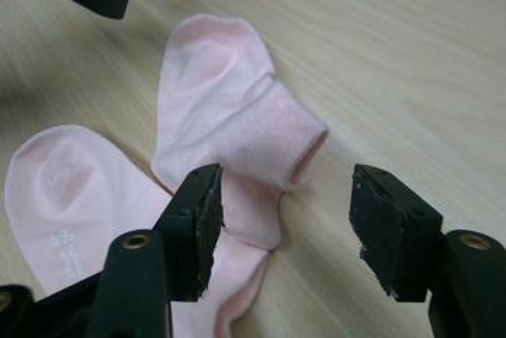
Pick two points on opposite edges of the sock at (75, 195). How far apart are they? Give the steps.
Actual span: about 7.2 cm
Opposite edges: (18, 243), (124, 155)
Apparent span = sqrt((124 - 18)^2 + (243 - 155)^2) = 138 px
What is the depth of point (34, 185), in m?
0.19
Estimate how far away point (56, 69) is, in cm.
24.8
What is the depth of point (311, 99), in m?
0.18
